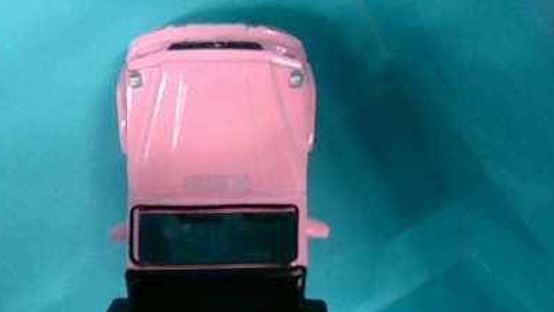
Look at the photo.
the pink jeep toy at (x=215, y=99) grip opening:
5.0 centimetres
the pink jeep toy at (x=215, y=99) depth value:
14.6 centimetres
